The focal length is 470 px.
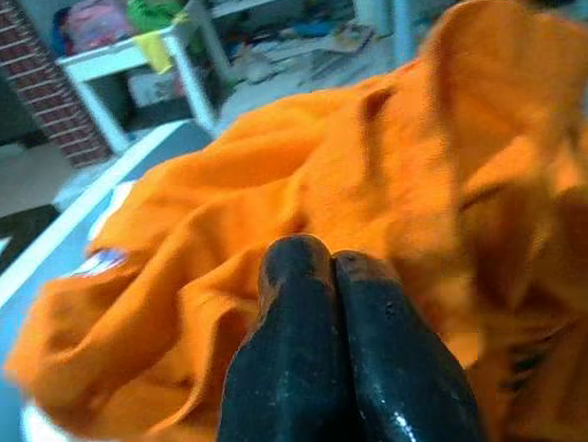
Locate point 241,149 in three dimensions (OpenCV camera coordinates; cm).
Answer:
(-2.9, -3.9, 25.6)

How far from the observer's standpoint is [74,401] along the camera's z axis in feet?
0.66

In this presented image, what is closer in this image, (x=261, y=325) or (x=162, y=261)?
(x=261, y=325)

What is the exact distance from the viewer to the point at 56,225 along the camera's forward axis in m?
0.34

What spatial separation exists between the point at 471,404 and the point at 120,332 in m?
0.18

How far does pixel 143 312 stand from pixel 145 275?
0.67 inches

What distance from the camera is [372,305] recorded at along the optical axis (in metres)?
0.07

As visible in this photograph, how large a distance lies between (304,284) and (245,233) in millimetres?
154

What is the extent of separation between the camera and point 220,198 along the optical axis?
0.24 metres

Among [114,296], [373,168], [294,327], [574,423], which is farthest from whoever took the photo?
[114,296]

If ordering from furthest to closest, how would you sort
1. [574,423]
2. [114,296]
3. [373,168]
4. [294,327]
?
[114,296] → [574,423] → [373,168] → [294,327]

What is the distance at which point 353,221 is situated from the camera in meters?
0.12

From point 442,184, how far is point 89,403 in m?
0.18

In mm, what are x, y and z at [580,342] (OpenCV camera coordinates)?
(102, 43, 161)

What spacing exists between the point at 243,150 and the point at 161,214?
0.06m

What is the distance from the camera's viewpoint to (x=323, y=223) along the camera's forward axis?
133 mm

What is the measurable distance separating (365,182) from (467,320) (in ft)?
0.14

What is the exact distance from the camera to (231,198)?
234mm

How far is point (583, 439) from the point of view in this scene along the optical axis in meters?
0.17

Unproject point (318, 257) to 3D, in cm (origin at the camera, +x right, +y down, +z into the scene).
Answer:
(0.4, 0.7, 8.4)

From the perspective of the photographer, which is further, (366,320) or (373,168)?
(373,168)

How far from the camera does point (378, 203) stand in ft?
0.38
